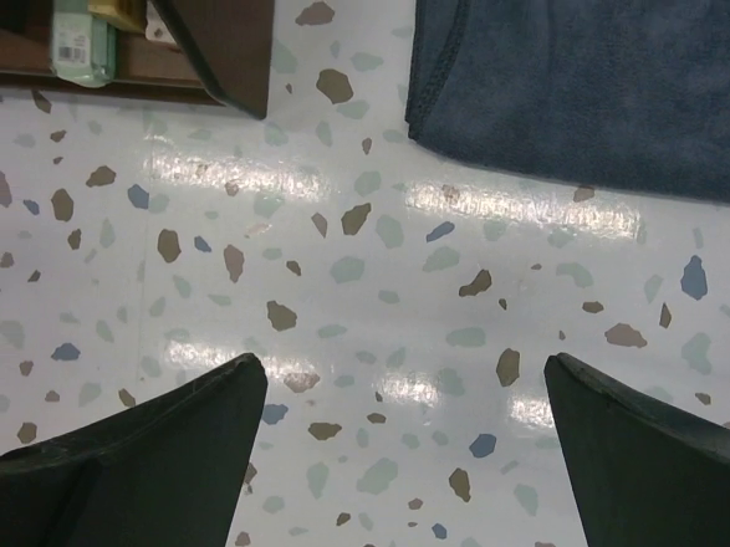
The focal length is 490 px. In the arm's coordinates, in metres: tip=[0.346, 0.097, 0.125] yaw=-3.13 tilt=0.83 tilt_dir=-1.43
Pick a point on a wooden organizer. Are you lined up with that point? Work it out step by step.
Wooden organizer: at (153, 71)
Going straight down, the gripper lands at: (436, 327)
Offset right in the image ≈ -0.127 m
Offset up in the image ≈ 0.122 m
Image right, in the arm's axes = (cos(yaw), sin(yaw)) = (cos(-3.13), sin(-3.13)) = (-1.000, -0.012)
Image up, in the arm's axes = (-sin(yaw), cos(yaw)) = (0.012, -1.000)
Move = offset right * image right + offset up * image up = -0.127 * (-1.000, -0.012) + 0.122 * (0.012, -1.000) = (0.128, -0.120) m
Target = tip + move = (0.346, 0.097) + (0.128, -0.120) = (0.474, -0.023) m
Length of the move = sqrt(0.128^2 + (-0.120)^2) = 0.175 m
Lined up (within 0.02 m)? 0.175 >= 0.02, so no
